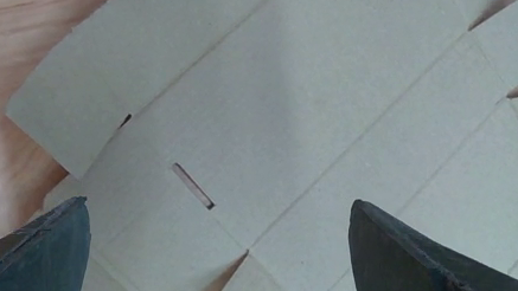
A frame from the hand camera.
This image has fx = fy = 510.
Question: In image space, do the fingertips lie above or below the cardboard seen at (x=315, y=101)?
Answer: below

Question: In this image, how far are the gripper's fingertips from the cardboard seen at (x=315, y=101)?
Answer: 13.4 cm

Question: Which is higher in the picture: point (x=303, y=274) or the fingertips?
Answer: the fingertips

